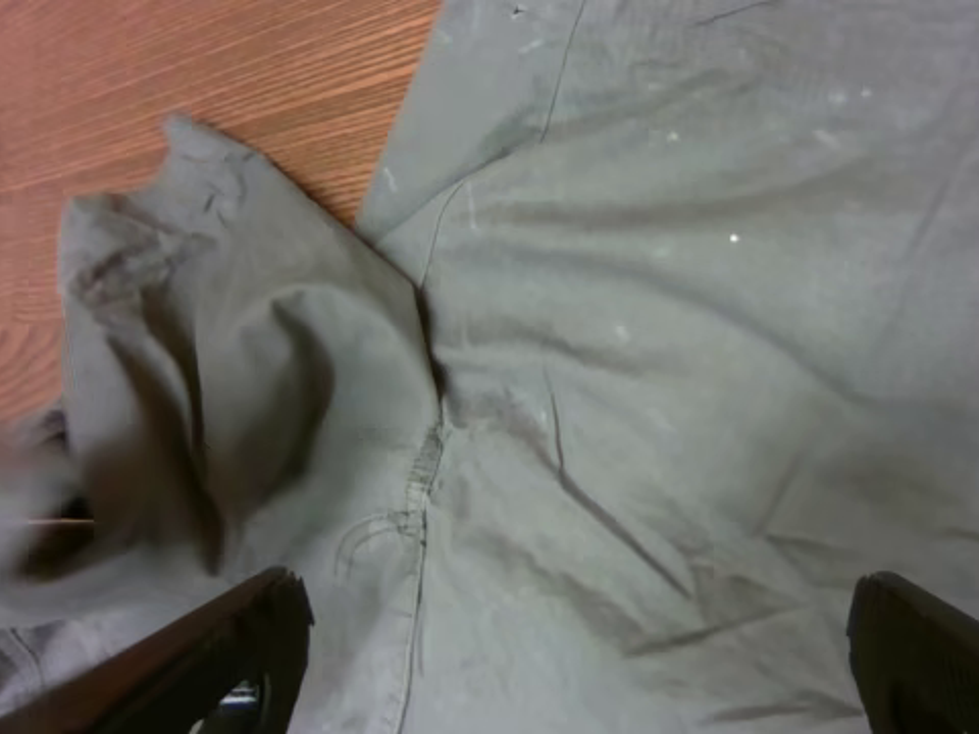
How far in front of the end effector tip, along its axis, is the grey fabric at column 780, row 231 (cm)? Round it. It's 18 cm.
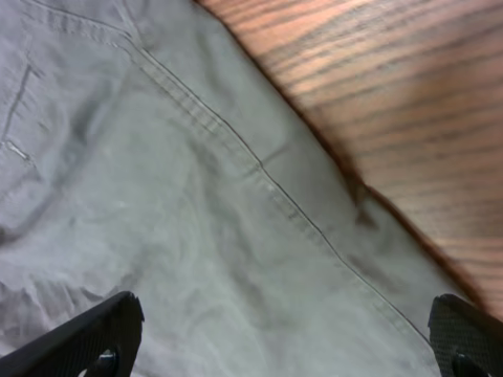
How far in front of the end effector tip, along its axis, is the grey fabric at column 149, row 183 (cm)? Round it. It's 14 cm.
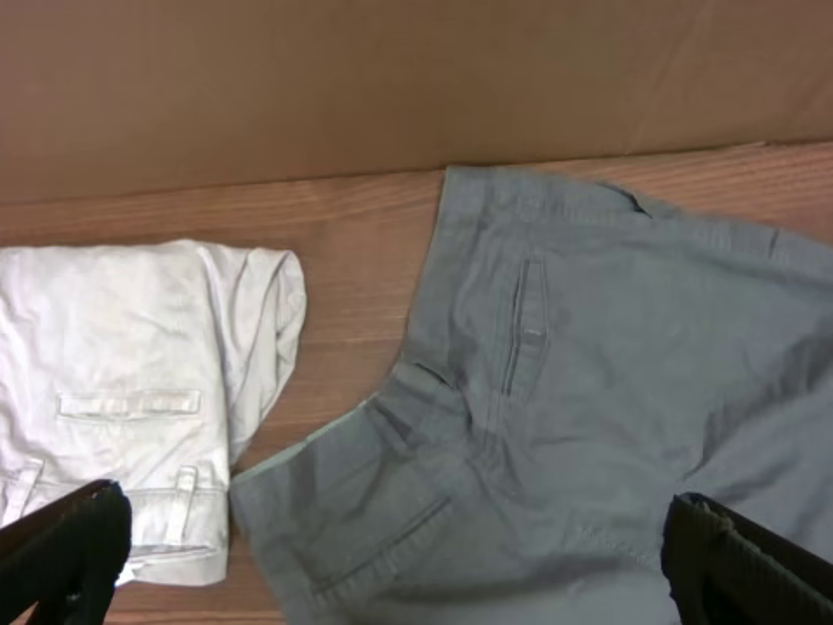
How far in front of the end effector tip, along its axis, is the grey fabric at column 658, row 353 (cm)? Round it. It's 34 cm.
